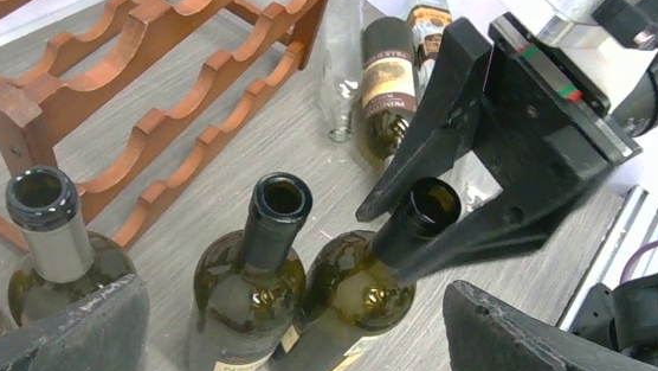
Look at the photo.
Query: Suppose the planner mirrors the frame horizontally. Which side, right or left, holds the wine rack at 25,109?
[A] right [B] left
Result: [A] right
Query: Would the wine rack at 25,109 get closer to the centre if the camera's view shifted left?
[A] yes [B] no
Result: [A] yes
